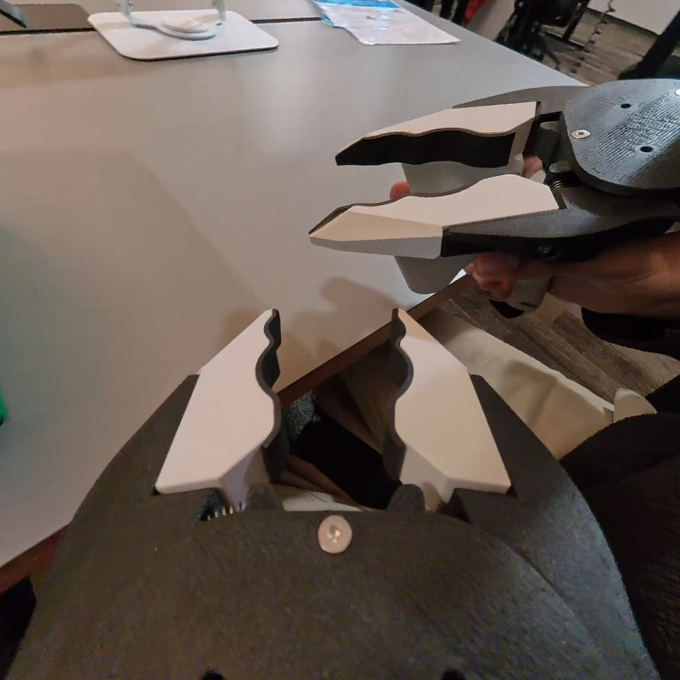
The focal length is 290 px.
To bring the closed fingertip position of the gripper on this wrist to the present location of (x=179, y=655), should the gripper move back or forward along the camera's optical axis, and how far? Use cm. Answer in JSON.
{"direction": "back", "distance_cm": 11.5}

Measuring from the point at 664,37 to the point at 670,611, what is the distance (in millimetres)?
1951

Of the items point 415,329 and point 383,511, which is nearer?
point 383,511

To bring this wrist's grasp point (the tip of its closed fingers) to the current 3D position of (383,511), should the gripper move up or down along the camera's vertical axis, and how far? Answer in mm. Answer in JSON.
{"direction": "down", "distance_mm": 47}

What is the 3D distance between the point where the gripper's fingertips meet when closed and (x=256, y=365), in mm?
68

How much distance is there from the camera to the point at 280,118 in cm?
32.9

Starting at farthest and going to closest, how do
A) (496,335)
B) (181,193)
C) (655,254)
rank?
(496,335) → (181,193) → (655,254)

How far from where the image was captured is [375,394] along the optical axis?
273mm

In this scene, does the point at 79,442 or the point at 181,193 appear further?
the point at 181,193

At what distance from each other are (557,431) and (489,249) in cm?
22.4

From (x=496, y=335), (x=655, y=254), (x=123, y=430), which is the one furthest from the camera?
(x=496, y=335)

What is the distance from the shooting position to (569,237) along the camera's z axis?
0.099 meters

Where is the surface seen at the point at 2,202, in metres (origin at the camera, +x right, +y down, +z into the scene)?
(-0.251, -0.102, 0.212)

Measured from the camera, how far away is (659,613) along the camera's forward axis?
0.385ft

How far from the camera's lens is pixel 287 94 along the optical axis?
36.3 cm

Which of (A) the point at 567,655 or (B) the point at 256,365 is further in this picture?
(B) the point at 256,365

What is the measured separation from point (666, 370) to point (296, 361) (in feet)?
5.459

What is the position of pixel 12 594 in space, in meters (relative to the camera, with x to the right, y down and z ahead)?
(-0.152, 0.118, 0.133)

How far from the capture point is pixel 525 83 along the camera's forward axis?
49.4 cm

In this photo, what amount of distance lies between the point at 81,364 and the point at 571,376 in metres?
1.381

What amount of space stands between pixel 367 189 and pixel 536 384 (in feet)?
0.829

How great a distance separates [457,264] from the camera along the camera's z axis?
0.145m

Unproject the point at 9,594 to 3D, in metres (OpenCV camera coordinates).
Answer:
(-0.154, 0.118, 0.133)

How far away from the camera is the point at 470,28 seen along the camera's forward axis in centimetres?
253.5

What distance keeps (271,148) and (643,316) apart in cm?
33.5

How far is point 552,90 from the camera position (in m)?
0.138

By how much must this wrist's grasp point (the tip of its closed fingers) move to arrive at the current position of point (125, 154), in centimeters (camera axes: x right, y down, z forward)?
(-19.5, -15.4, 10.7)
